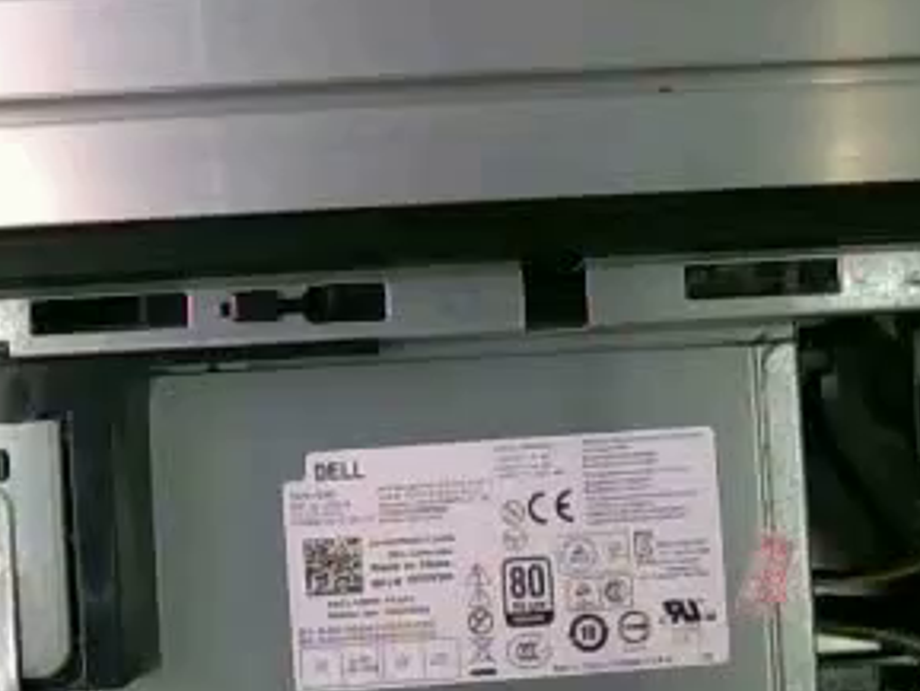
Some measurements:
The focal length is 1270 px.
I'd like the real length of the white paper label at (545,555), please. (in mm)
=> 78
